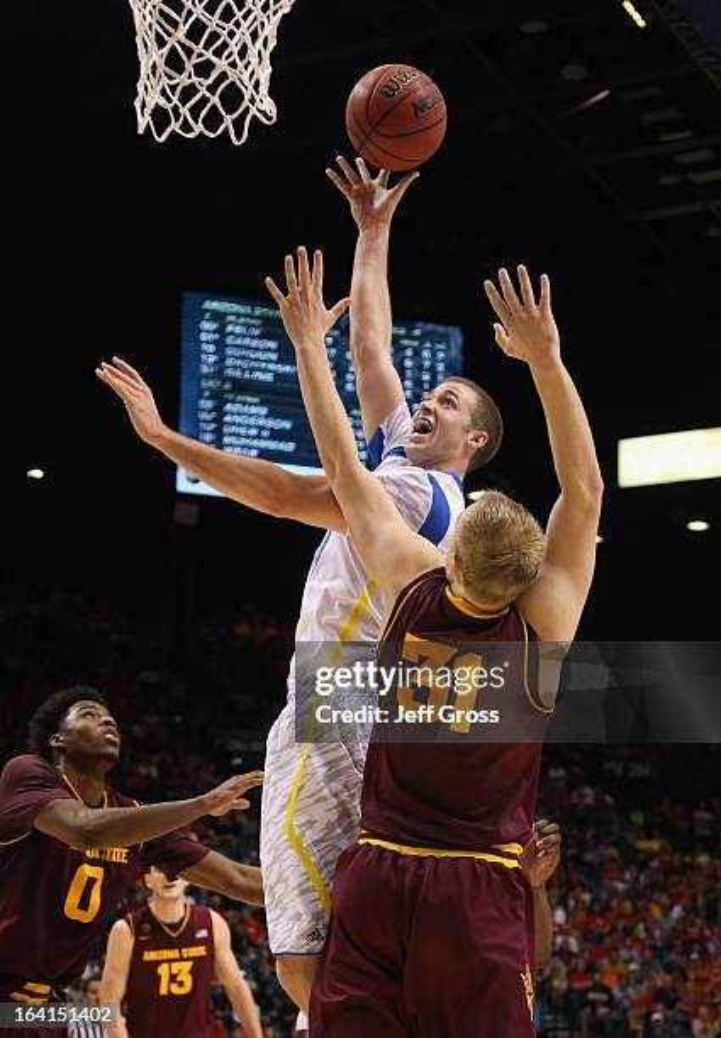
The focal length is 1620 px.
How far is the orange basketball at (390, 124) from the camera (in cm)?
449.6
